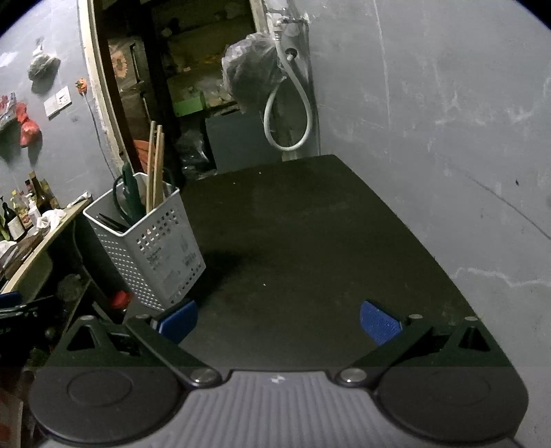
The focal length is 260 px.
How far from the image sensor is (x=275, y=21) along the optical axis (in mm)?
594

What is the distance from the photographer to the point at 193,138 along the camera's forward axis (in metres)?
1.865

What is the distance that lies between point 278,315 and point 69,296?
1.245m

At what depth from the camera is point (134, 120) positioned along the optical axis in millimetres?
1503

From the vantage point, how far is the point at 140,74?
1.317m

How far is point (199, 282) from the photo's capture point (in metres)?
0.390

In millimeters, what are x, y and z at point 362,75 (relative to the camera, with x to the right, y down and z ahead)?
(163, -327, 412)

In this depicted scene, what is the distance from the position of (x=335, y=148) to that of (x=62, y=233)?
4.136ft

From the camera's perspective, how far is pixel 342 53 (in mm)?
459

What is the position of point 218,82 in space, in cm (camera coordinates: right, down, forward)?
(-52.4, -135.3, 184.3)

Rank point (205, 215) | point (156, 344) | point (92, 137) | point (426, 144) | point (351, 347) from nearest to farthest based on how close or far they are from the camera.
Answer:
point (156, 344), point (351, 347), point (426, 144), point (205, 215), point (92, 137)

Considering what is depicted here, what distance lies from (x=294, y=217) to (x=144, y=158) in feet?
5.552

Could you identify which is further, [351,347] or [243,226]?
[243,226]

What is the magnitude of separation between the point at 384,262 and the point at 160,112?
182.8cm

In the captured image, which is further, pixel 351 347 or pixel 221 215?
pixel 221 215

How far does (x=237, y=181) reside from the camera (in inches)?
27.87

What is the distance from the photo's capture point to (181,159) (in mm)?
1833

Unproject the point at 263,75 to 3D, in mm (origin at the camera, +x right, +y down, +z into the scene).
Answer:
(-51, -539, 710)

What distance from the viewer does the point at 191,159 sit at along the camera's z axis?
1.852m

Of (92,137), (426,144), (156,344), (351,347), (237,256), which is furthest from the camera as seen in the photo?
(92,137)

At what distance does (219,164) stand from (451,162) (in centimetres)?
132.4

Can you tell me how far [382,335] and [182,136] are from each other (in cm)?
212.0

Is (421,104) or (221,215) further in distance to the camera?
(221,215)
